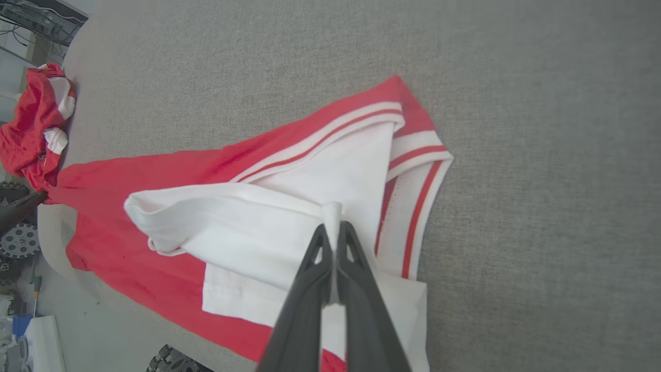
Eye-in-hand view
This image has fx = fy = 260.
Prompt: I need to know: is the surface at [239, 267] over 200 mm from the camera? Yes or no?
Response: no

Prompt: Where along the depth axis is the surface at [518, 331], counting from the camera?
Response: 111 mm

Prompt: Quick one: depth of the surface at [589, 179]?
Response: 104 mm

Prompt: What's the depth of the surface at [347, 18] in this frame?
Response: 161 mm

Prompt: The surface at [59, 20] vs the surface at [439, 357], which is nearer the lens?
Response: the surface at [439, 357]

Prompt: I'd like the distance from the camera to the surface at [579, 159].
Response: 106 mm

